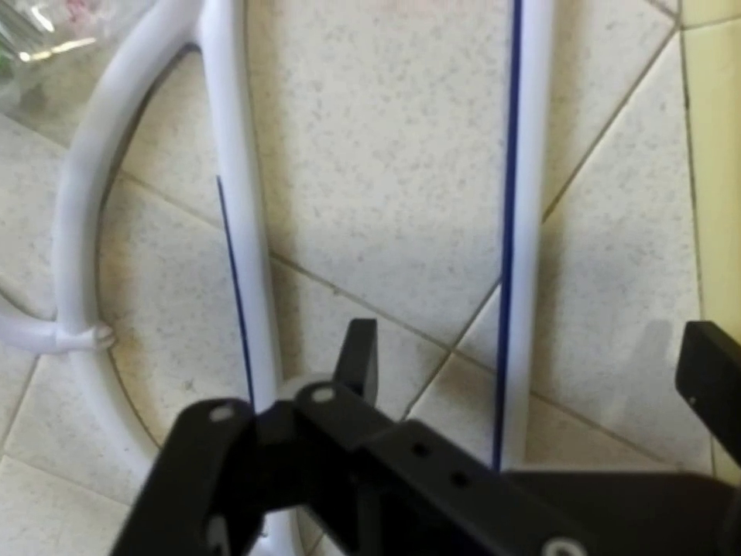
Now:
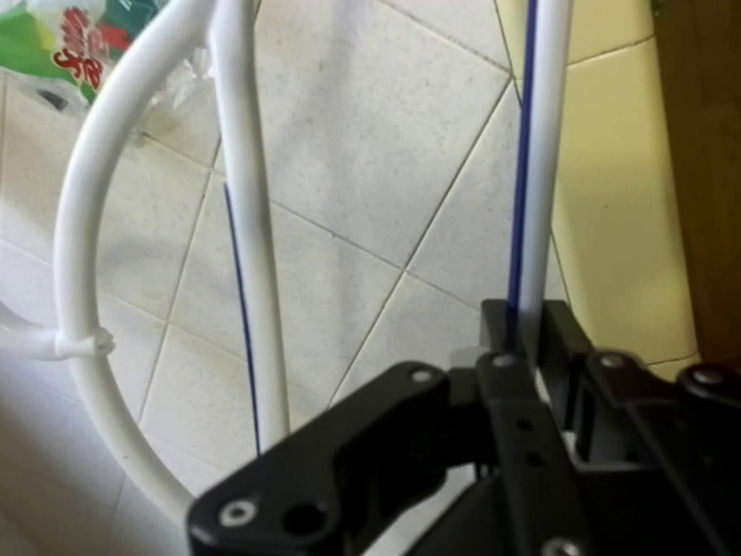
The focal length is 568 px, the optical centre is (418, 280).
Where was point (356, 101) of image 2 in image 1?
[408, 55]
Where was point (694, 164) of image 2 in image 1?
hidden
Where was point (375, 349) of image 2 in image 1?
hidden
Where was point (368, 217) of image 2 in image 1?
[403, 261]
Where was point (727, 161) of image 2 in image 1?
hidden
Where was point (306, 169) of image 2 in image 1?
[300, 175]
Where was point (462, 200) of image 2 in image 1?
[566, 233]
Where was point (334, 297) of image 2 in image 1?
hidden
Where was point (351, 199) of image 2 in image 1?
[376, 229]
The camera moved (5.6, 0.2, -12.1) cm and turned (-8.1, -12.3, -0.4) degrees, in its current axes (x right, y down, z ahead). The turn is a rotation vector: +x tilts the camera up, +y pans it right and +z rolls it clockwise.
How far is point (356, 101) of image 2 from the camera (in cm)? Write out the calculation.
Match in image 1: (408, 55)
Lens distortion: small
Without the rotation = (408, 55) rotated by (8.1, 12.3, 0.4) degrees = (537, -50)
Shift in x = 537 - 356 = 181 px
Pixels from centre = 537 - 418 = 119 px
Depth = (focal length × move right - pixels from centre × move ahead) / shift = (568 × 5.6 - 119 × (-12.1)) / 181 = (3180.8 - (-1439.9)) / 181 = 4620.7 / 181 = 25.5 cm
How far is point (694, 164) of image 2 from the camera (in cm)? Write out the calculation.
Match in image 1: hidden, so can't triangulate
Depth by eye ≈ 101.7 cm
